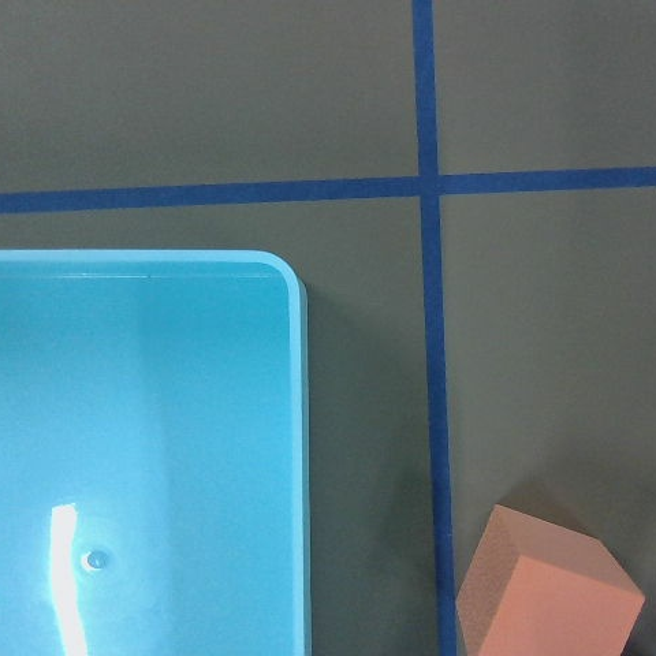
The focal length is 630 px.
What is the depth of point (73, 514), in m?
0.34
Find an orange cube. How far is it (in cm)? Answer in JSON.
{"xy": [545, 595], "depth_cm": 28.4}
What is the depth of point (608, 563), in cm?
31.6
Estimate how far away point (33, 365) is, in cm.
32.7
